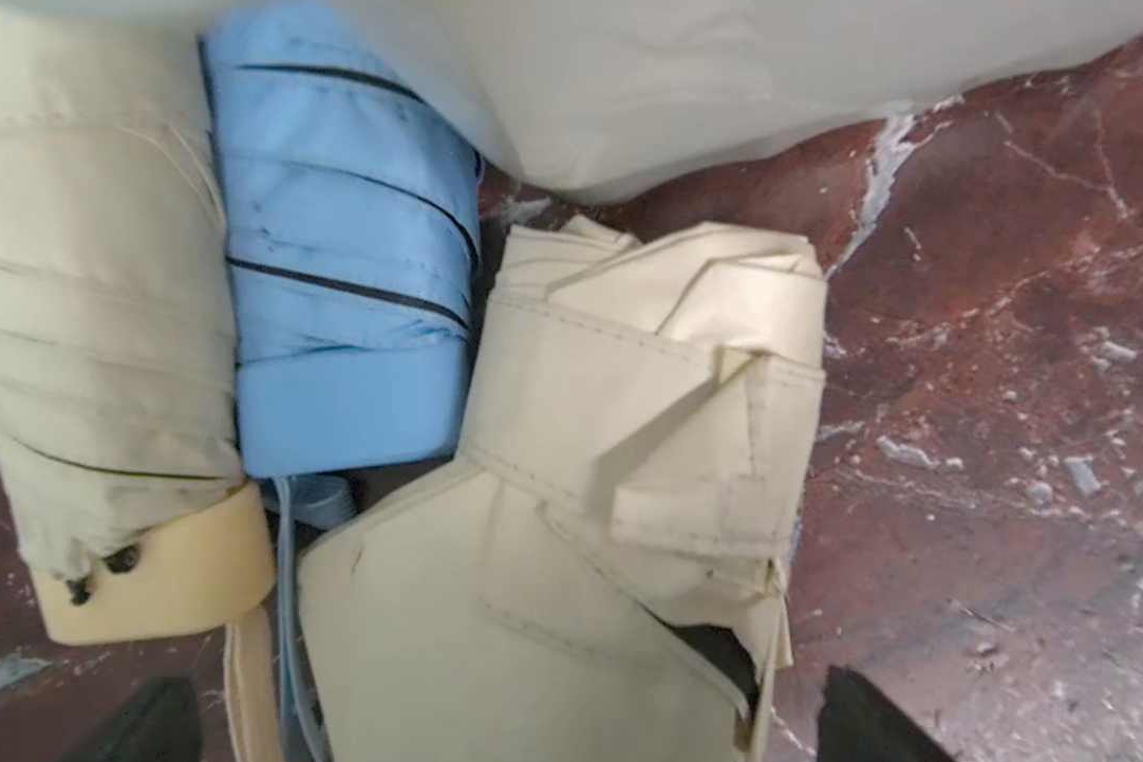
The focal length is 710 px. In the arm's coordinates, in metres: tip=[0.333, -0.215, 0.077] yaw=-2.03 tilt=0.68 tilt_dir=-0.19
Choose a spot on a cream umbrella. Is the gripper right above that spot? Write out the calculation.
Cream umbrella: at (540, 605)
Going straight down, the gripper lands at: (529, 656)
Error right in the picture ≈ 0.002 m
Error up in the picture ≈ 0.008 m
Picture right, in the arm's axes = (cos(yaw), sin(yaw)) = (cos(-2.03), sin(-2.03)) = (-0.443, -0.896)
Picture up, in the arm's axes = (-sin(yaw), cos(yaw)) = (0.896, -0.443)
Move = error right * picture right + error up * picture up = 0.002 * (-0.443, -0.896) + 0.008 * (0.896, -0.443) = (0.006, -0.005) m
New position = tip + move = (0.333, -0.215) + (0.006, -0.005) = (0.339, -0.220) m
Distance to move = sqrt(0.006^2 + (-0.005)^2) = 0.008 m
Lined up (within 0.02 m)? 0.008 < 0.02, so yes
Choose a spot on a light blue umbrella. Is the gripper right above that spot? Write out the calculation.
Light blue umbrella: at (343, 263)
Going straight down, the gripper lands at: (529, 656)
Error right in the picture ≈ -0.041 m
Error up in the picture ≈ 0.067 m
Picture right, in the arm's axes = (cos(yaw), sin(yaw)) = (cos(-2.03), sin(-2.03)) = (-0.443, -0.896)
Picture up, in the arm's axes = (-sin(yaw), cos(yaw)) = (0.896, -0.443)
Move = error right * picture right + error up * picture up = -0.041 * (-0.443, -0.896) + 0.067 * (0.896, -0.443) = (0.078, 0.007) m
New position = tip + move = (0.333, -0.215) + (0.078, 0.007) = (0.411, -0.208) m
Distance to move = sqrt(0.078^2 + 0.007^2) = 0.078 m
Lined up (within 0.02 m)? 0.078 >= 0.02, so no
